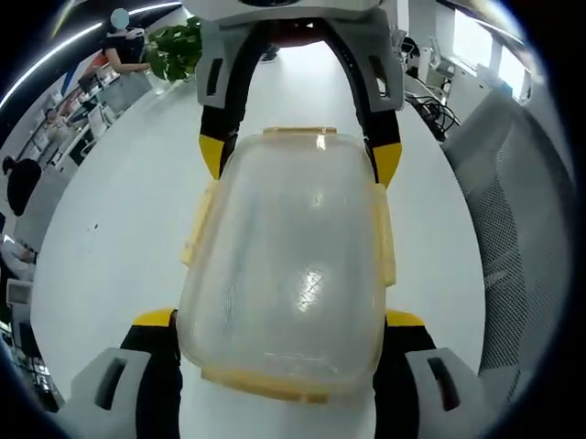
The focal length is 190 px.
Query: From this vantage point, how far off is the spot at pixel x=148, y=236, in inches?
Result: approximately 8.3 inches
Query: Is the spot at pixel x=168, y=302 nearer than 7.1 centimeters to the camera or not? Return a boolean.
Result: false
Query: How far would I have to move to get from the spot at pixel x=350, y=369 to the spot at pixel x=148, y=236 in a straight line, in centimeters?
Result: approximately 26.4 centimeters
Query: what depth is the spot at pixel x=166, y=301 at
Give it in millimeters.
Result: approximately 166 millimeters
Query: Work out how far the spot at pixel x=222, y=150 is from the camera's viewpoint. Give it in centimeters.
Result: approximately 13.2 centimeters
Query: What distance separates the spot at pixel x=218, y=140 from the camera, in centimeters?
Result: approximately 12.6 centimeters
